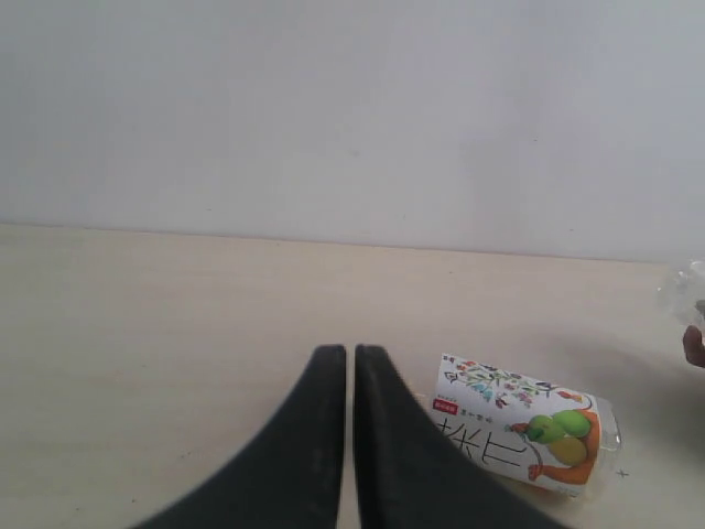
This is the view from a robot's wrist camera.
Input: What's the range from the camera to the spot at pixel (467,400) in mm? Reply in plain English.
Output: The range from the camera to the spot at pixel (467,400) is 373 mm.
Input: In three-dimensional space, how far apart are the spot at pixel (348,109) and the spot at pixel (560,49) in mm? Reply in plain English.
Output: The straight-line distance between the spot at pixel (348,109) and the spot at pixel (560,49) is 247 mm.
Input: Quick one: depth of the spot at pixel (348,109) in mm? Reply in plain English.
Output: The spot at pixel (348,109) has a depth from the camera of 625 mm.
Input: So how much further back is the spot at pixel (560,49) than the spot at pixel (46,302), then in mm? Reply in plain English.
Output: Compared with the spot at pixel (46,302), the spot at pixel (560,49) is farther from the lens by 105 mm.
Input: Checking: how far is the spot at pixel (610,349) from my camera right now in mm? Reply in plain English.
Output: The camera is separated from the spot at pixel (610,349) by 569 mm.
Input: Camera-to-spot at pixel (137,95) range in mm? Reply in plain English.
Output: The spot at pixel (137,95) has a depth from the camera of 594 mm.
